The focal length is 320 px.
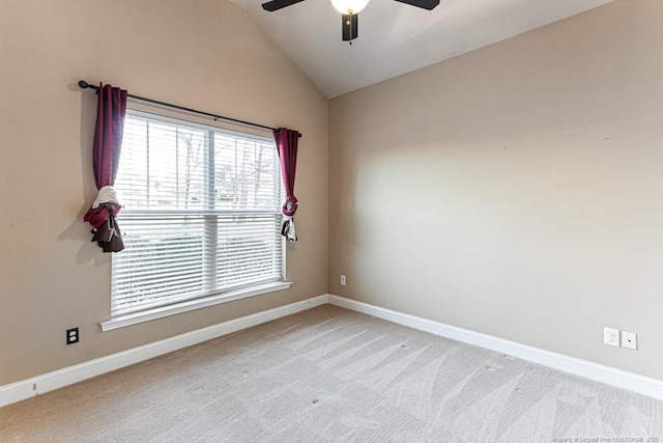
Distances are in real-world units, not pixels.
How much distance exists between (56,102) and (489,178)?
3490 millimetres

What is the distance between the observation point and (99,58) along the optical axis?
8.06 ft

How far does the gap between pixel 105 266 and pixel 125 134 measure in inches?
41.8

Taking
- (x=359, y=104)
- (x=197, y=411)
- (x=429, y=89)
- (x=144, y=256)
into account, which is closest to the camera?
(x=197, y=411)

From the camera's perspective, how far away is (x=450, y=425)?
1.92 m

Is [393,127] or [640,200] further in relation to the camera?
[393,127]

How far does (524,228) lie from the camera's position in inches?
108

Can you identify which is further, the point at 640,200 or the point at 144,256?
the point at 144,256

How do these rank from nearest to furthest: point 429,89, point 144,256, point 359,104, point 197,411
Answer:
point 197,411
point 144,256
point 429,89
point 359,104

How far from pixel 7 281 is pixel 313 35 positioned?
11.0ft

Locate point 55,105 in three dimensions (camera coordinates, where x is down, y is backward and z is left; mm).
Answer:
(-821, -2264, 1952)

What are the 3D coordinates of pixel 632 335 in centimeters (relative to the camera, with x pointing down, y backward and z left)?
(81, -228, -214)

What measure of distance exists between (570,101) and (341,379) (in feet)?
9.16

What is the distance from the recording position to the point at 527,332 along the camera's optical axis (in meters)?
2.73

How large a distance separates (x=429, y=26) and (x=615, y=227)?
88.8 inches

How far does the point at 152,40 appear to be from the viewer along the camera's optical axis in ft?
8.95

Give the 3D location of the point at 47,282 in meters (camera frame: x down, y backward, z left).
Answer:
(0.43, -2.26, 2.01)

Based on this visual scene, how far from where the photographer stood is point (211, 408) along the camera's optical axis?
2066 mm

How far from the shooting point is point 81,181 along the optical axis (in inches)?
93.8

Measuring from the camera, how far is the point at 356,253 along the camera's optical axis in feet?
13.3

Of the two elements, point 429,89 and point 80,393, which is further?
point 429,89

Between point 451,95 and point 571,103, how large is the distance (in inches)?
39.6

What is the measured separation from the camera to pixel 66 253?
2338 millimetres
